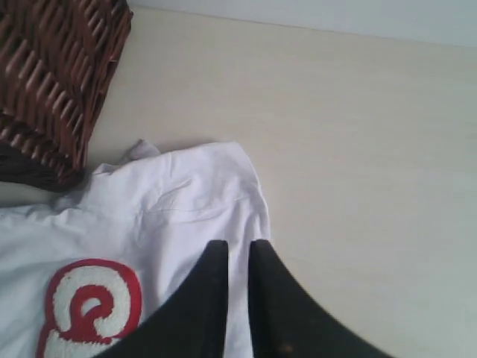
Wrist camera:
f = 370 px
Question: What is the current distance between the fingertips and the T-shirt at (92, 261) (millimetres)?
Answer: Close to 263 millimetres.

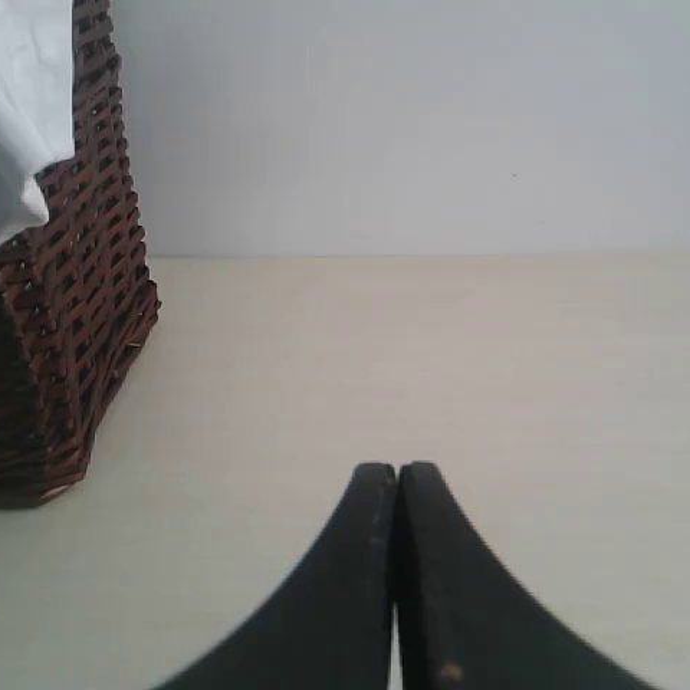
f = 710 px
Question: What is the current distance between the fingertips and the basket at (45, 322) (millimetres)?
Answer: Close to 298 millimetres.

